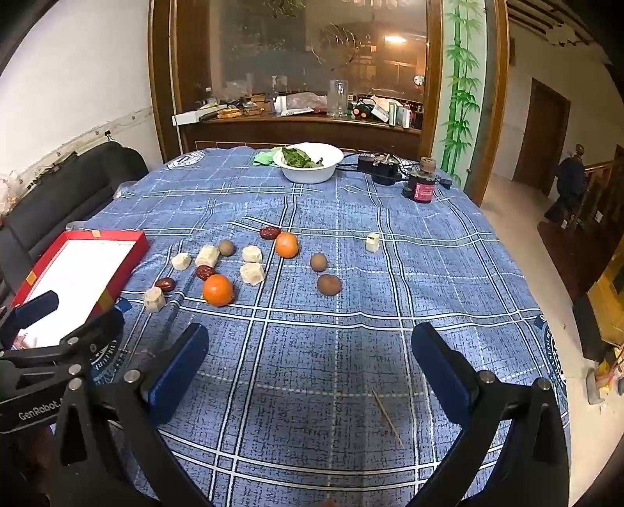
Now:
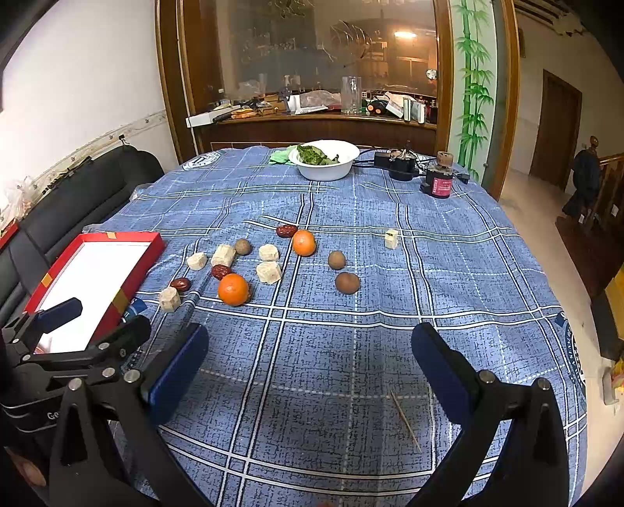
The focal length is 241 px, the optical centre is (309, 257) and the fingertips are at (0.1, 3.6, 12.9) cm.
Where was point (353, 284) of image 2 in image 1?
[335, 286]
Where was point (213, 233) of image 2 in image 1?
[196, 233]
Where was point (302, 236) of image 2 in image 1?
[284, 238]
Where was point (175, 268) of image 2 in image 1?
[159, 268]
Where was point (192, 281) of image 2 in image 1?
[176, 281]
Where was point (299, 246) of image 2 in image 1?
[282, 248]
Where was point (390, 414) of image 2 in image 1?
[373, 412]
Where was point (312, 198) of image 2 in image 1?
[295, 200]
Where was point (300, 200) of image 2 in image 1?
[283, 202]
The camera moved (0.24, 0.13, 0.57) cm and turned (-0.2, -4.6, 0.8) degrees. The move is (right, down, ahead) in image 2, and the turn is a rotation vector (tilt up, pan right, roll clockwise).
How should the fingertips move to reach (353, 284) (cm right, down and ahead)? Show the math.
Match in image 1: (335, 286)
Lens distortion: small
Without the rotation = (335, 286) rotated by (0.2, 4.6, -0.8) degrees = (355, 285)
Parallax in x = 355 - 353 = 2 px, too small to triangulate
Depth ~ 23.2 cm
Right of the camera ~ 4.4 cm
Down from the camera ~ 2.7 cm
Offset = (right, down, depth) - fingertips = (4.4, 2.7, 23.2) - (0.1, 3.6, 12.9) = (4.3, -0.9, 10.3) cm
Between the fingers? no
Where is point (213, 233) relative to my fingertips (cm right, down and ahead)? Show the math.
Match in image 1: (196, 233)
Lens distortion: small
Without the rotation = (196, 233) rotated by (0.2, 4.6, -0.8) degrees = (218, 234)
Parallax in x = 218 - 213 = 5 px, too small to triangulate
Depth ~ 32.2 cm
Right of the camera ~ -13.7 cm
Down from the camera ~ -3.5 cm
Offset = (right, down, depth) - fingertips = (-13.7, -3.5, 32.2) - (0.1, 3.6, 12.9) = (-13.8, -7.1, 19.3) cm
Between the fingers? no
